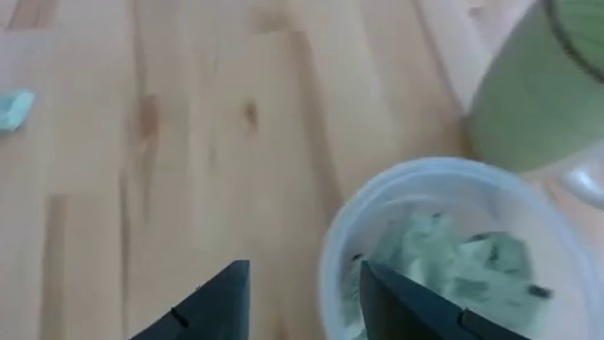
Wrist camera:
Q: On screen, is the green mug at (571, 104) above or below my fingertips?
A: In the image, the green mug at (571, 104) is above the fingertips.
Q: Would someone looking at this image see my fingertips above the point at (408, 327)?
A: Yes.
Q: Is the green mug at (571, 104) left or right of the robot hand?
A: I'm going with right.
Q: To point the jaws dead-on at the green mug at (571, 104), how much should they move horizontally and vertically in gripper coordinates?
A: Move 11.9 cm to the right and 3.9 cm up.
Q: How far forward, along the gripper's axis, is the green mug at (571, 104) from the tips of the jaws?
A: Around 8.5 cm to go.
